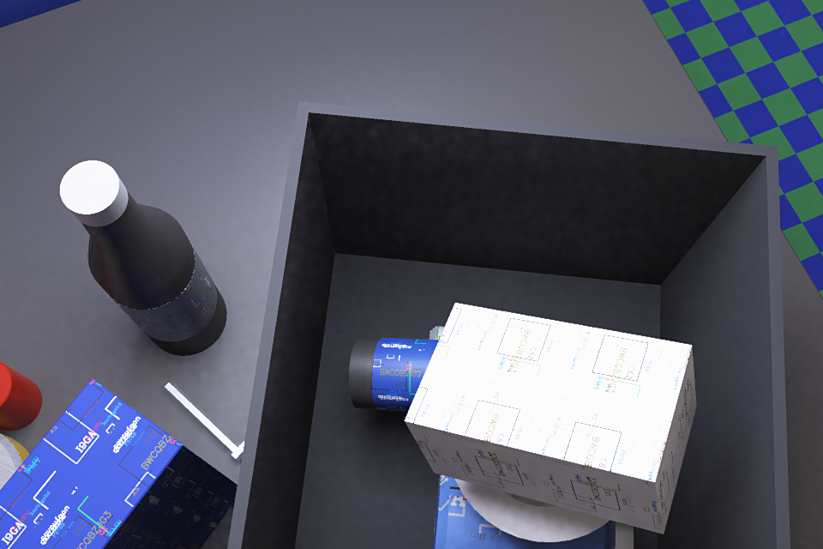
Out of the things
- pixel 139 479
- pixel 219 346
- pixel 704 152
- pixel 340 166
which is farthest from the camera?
pixel 219 346

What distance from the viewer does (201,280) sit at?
612mm

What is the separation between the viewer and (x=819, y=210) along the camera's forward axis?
151.8cm

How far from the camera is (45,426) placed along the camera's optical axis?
671 mm

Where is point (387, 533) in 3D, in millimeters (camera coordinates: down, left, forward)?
(178, 17, 646)

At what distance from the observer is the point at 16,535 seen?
457 mm

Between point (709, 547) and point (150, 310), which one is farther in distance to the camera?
point (150, 310)

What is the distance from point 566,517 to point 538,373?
4.27 inches

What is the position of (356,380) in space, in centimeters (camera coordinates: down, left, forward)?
(6.7, 3.5, 59.6)

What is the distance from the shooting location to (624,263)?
2.211 feet

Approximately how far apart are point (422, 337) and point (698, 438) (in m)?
0.21

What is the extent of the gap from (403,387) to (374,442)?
0.308 feet

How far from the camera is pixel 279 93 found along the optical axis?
2.500 ft

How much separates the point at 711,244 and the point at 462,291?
19.2 centimetres

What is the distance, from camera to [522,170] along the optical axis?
0.55 meters

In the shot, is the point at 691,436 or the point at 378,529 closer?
the point at 691,436

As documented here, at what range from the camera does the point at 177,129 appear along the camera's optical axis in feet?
2.46
